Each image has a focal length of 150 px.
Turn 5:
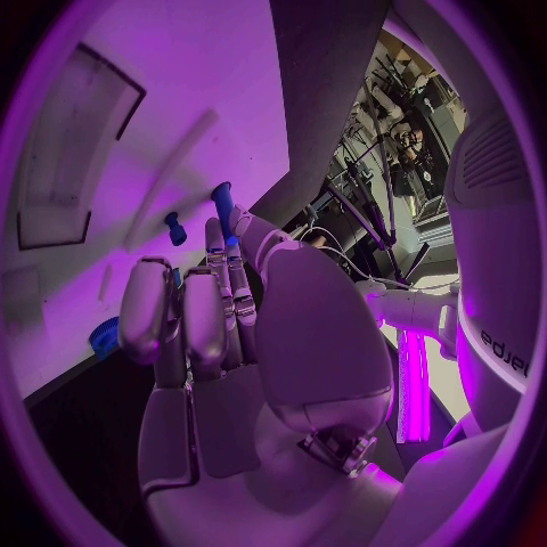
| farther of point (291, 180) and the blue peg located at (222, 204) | Point (291, 180). |
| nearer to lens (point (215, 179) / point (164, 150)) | Point (164, 150). |
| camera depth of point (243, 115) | 0.085 meters. |
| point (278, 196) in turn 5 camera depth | 0.293 meters. |
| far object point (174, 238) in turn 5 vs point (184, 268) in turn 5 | Point (184, 268) in turn 5. |
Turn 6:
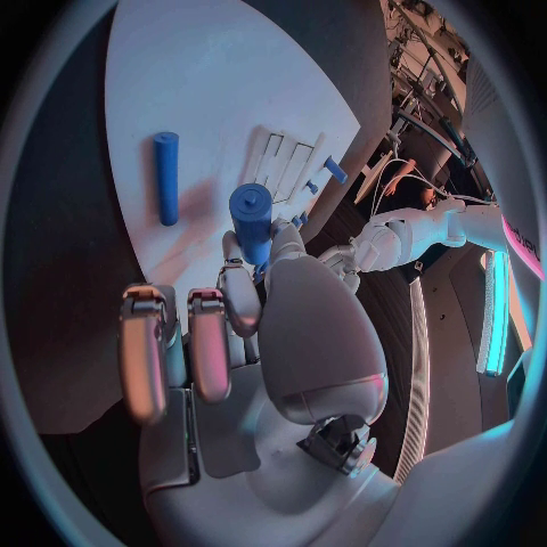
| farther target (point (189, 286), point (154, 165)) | Point (189, 286). |
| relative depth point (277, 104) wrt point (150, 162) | 0.033 meters. |
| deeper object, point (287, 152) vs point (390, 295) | Point (390, 295). |
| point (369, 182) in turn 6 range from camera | 1.325 meters. |
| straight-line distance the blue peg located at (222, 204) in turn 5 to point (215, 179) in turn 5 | 0.019 meters. |
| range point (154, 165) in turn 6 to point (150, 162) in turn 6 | 0.003 meters. |
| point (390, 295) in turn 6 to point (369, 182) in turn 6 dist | 1.252 meters. |
